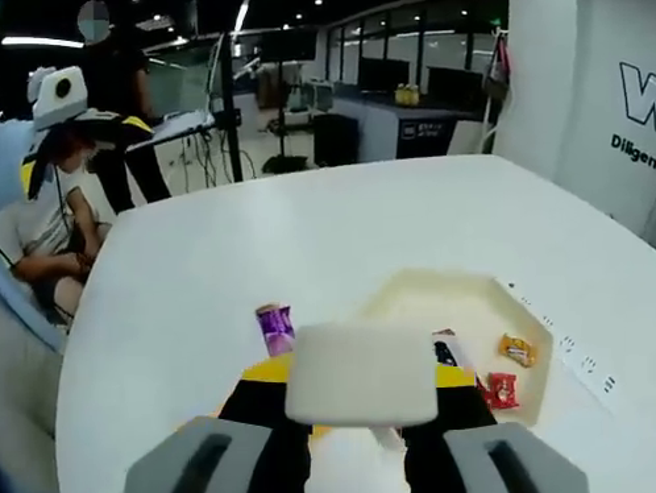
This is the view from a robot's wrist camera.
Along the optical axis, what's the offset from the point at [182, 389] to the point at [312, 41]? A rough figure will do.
1.83 meters

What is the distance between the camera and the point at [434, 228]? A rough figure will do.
0.45 meters

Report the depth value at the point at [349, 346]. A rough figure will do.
0.07 meters

